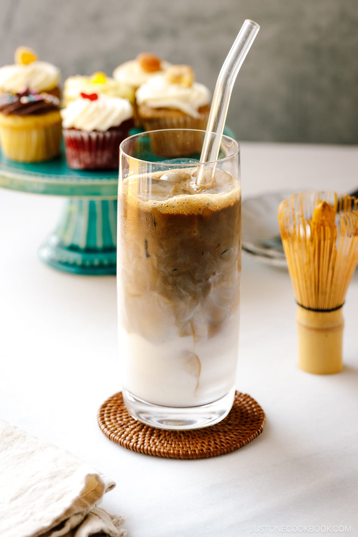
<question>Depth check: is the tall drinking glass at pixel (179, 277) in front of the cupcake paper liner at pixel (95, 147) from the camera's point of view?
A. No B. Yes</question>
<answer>B.</answer>
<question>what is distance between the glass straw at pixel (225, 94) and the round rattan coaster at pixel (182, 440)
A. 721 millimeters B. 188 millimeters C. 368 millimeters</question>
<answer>B.</answer>
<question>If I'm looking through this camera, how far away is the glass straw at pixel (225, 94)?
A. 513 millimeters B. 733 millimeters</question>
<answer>A.</answer>
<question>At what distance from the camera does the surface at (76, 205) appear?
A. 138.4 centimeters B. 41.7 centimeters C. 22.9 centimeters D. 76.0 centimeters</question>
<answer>D.</answer>
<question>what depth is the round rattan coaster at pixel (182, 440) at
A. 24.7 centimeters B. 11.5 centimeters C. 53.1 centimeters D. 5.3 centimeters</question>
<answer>C.</answer>
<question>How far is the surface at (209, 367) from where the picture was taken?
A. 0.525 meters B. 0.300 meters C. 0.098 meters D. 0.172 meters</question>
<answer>A.</answer>
